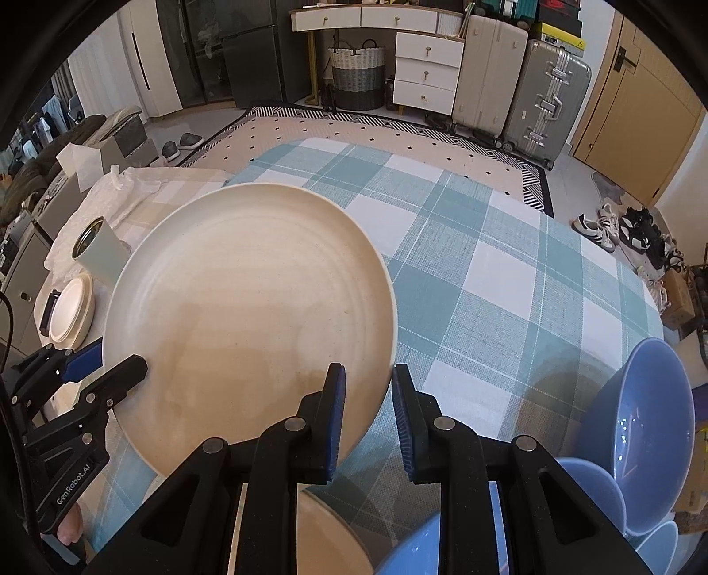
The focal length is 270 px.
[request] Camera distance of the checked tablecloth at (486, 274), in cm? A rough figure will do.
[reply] I'd say 25 centimeters.
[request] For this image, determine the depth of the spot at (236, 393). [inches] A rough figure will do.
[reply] Roughly 5 inches.
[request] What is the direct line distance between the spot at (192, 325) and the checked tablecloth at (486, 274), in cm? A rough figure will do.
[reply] ~26 centimeters
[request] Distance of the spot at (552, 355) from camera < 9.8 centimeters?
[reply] Nope
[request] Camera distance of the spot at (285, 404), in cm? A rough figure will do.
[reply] I'd estimate 13 centimeters.
